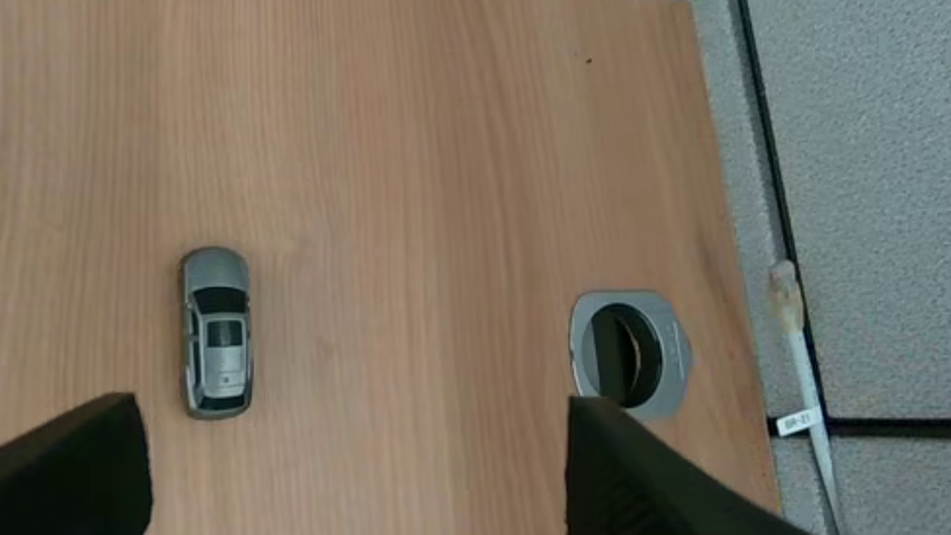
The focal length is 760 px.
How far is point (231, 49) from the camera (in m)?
0.349
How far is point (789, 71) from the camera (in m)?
0.437
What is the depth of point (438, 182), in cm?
38.5
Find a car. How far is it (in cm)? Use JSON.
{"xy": [217, 364], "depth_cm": 29.2}
